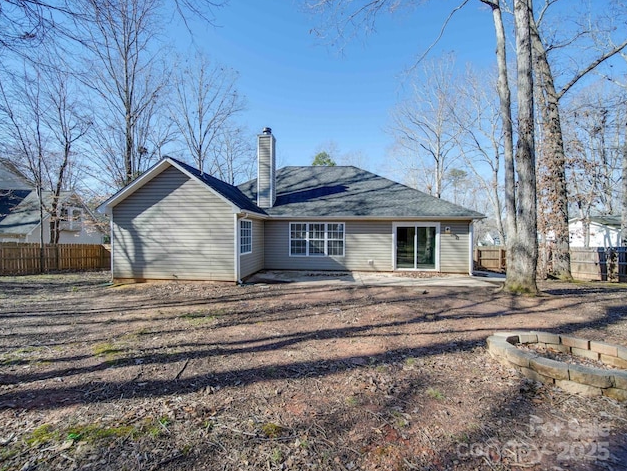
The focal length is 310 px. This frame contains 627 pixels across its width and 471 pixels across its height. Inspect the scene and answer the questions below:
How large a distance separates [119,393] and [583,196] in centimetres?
1516

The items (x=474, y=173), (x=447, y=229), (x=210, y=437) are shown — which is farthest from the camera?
(x=474, y=173)

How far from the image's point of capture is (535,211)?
297 inches

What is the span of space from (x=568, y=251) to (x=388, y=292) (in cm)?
766

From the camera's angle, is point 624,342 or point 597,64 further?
point 597,64

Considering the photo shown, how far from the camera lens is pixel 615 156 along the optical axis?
21174mm

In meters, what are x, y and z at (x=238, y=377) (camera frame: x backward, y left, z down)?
(-3.40, 0.82, 1.56)

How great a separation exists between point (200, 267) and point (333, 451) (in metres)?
8.33

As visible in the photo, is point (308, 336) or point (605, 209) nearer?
point (308, 336)

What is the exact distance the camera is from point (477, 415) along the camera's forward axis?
2678 millimetres

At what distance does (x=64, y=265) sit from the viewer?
46.2 ft

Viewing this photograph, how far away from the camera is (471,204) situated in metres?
39.7

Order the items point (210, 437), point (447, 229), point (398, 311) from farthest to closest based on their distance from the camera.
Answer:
point (447, 229) → point (398, 311) → point (210, 437)

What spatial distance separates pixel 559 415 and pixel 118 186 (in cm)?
2042

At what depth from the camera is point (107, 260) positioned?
1602cm

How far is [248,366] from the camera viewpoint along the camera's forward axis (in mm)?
3686

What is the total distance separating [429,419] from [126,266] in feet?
32.9

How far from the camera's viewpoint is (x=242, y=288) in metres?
8.96

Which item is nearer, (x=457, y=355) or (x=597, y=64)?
(x=457, y=355)

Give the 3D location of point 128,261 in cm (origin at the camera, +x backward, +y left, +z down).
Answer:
(-983, 587, 83)

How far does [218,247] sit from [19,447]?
7.50 m

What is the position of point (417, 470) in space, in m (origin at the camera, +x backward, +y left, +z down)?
(-2.05, -0.69, 1.56)

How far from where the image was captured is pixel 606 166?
14369mm
